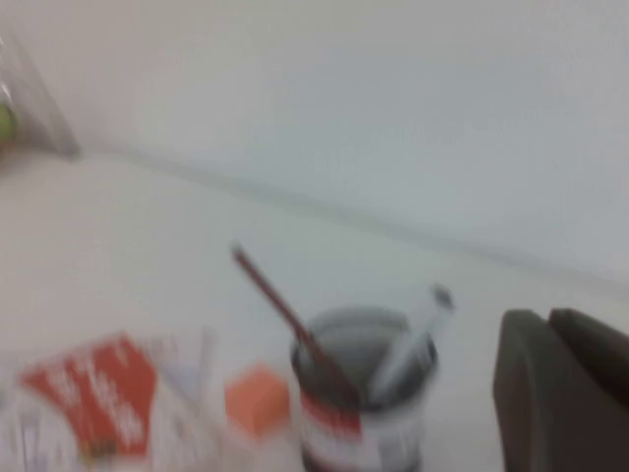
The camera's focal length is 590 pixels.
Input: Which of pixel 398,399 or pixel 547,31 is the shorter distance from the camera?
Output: Pixel 398,399
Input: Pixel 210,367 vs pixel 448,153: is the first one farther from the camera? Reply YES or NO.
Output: NO
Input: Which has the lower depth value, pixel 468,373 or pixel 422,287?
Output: Pixel 468,373
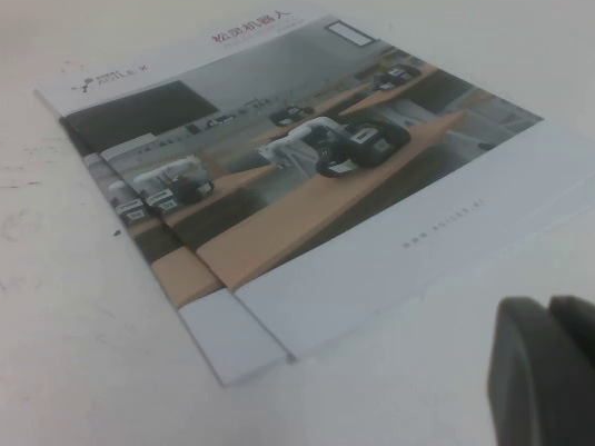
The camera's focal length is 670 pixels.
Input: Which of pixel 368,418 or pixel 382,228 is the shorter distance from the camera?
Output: Pixel 368,418
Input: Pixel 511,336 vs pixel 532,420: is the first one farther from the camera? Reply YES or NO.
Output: YES
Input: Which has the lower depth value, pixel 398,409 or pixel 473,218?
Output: Pixel 398,409
